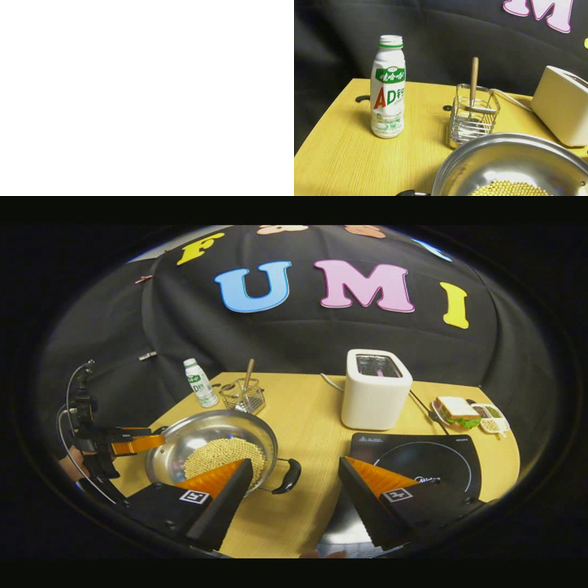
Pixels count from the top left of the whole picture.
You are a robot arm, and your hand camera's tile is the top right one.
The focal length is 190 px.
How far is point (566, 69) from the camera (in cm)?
70.7
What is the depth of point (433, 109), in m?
0.46
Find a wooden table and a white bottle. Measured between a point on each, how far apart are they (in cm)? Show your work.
Wooden table: at (346, 170), depth ≈ 26.0 cm
White bottle: at (387, 86), depth ≈ 28.1 cm
Offset in the image plane ≈ 15.6 cm
Depth offset = 28.1 - 26.0 = 2.1 cm
Total distance = √(offset in the image plane² + depth offset²) = √(15.6² + 2.1²) = 15.7 cm
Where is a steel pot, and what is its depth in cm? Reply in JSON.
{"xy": [525, 158], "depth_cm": 28.7}
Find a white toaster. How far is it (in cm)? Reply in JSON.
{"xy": [569, 104], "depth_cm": 37.8}
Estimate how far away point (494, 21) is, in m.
0.56
